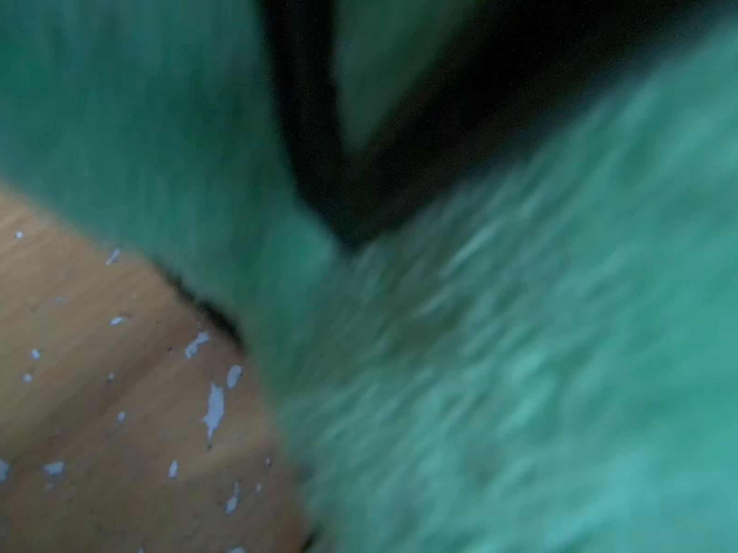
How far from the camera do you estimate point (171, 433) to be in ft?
0.33

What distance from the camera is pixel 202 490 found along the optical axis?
3.79 inches

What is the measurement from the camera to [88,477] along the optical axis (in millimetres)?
98

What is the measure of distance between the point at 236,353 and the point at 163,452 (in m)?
0.03

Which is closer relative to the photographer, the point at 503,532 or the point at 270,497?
the point at 503,532

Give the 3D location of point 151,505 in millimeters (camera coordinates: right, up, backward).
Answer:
(-61, -61, -96)

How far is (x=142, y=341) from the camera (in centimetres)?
10.6

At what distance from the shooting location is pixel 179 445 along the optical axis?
3.90 inches

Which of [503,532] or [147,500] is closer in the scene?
[503,532]

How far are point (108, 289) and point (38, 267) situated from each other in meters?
0.02

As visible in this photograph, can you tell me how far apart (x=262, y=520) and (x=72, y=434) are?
2.36 inches

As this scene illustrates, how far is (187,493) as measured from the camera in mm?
96

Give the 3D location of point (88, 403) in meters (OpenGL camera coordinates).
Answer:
(-0.082, -0.035, -0.102)

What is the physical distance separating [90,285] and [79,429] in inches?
1.60

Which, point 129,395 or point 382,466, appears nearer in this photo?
point 382,466

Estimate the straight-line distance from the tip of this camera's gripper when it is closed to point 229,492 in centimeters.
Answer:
5.3

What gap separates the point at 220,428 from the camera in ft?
0.33

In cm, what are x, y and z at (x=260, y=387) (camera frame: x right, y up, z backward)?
(-3.3, -3.3, -10.3)

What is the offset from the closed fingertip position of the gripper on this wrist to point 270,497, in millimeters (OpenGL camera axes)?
(-40, -10, -2)

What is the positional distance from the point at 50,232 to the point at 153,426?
0.07m

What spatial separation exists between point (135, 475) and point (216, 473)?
22 millimetres

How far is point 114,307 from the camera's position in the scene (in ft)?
0.36

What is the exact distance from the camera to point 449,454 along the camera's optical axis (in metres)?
0.03
